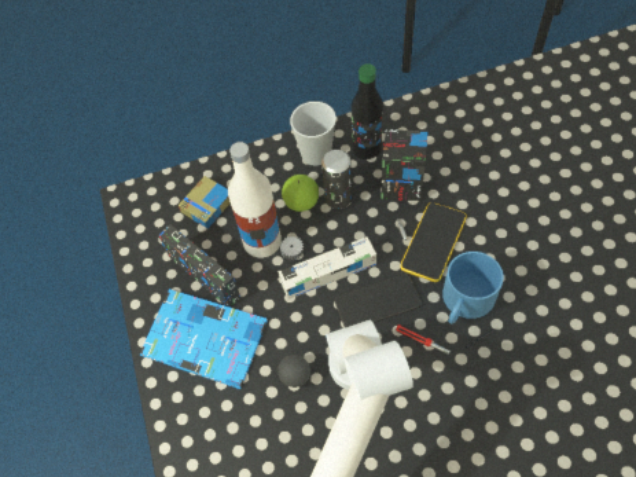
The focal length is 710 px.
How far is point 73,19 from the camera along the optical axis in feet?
8.73

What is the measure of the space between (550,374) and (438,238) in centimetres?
30.9

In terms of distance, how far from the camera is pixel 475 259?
1.30 m

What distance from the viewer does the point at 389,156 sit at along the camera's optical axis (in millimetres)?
1332

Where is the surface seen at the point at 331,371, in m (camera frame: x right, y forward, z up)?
(0.023, 1.239, -0.230)

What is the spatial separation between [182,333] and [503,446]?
23.07 inches

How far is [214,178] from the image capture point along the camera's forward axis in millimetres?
1493

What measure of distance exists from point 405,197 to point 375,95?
0.21 m

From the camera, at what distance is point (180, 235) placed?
4.342 feet

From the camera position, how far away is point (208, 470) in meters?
1.20

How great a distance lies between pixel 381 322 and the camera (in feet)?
4.31

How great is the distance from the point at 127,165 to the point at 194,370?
1.21 metres

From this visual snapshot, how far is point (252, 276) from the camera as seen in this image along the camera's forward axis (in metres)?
1.37

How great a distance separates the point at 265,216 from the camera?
4.184 ft

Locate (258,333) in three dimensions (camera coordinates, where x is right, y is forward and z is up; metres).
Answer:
(-0.108, 1.304, -0.174)

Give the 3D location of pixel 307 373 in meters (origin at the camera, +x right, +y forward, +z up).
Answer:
(-0.019, 1.229, -0.231)
